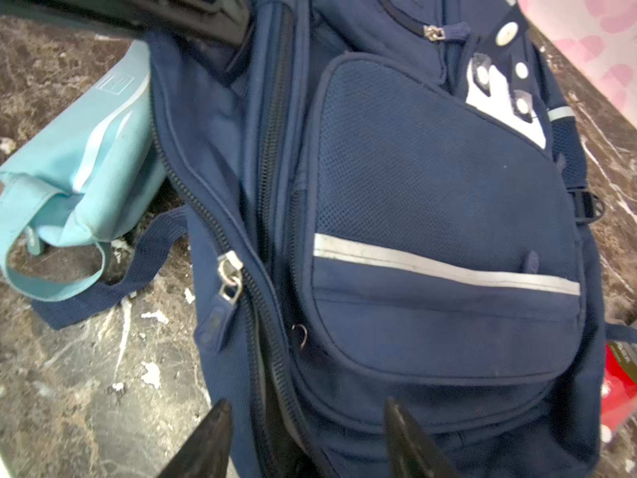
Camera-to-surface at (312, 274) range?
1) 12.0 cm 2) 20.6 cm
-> 1) 12.0 cm
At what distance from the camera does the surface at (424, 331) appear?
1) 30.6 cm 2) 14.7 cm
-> 2) 14.7 cm
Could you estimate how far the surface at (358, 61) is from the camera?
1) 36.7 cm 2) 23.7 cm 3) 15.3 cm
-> 3) 15.3 cm
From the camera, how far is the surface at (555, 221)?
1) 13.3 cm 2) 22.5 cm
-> 2) 22.5 cm
